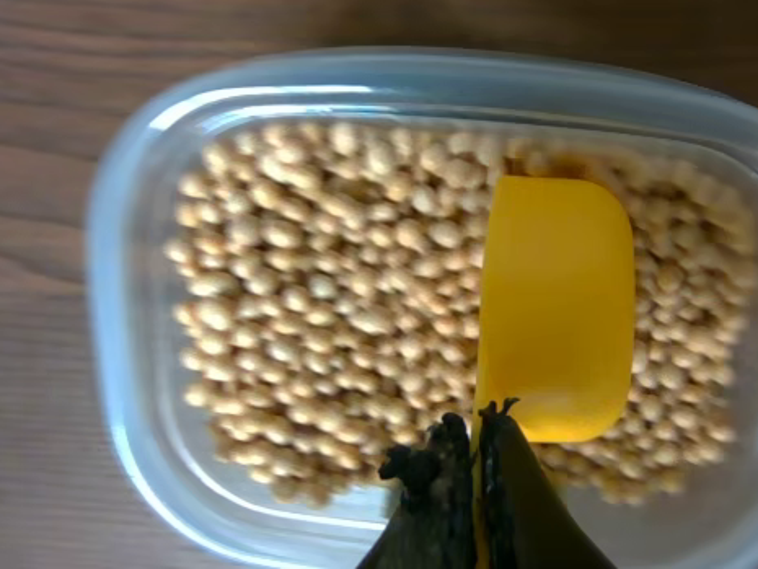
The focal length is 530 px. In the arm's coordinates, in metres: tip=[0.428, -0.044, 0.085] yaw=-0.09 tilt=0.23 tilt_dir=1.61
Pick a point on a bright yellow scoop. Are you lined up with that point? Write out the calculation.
Bright yellow scoop: pixel (555, 346)
Spot straight below the gripper: (463, 380)
Offset right in the picture ≈ 0.020 m
Offset up in the picture ≈ 0.016 m
Picture right, in the arm's axes = (cos(yaw), sin(yaw)) = (cos(-0.09), sin(-0.09)) = (0.996, -0.090)
Picture up, in the arm's axes = (-sin(yaw), cos(yaw)) = (0.090, 0.996)
Move = offset right × picture right + offset up × picture up = 0.020 × (0.996, -0.090) + 0.016 × (0.090, 0.996) = (0.021, 0.014) m
New position = tip + move = (0.428, -0.044) + (0.021, 0.014) = (0.449, -0.030) m
Distance to move = √(0.021² + 0.014²) = 0.025 m
Lined up (within 0.02 m)? 0.025 ≥ 0.02, so no
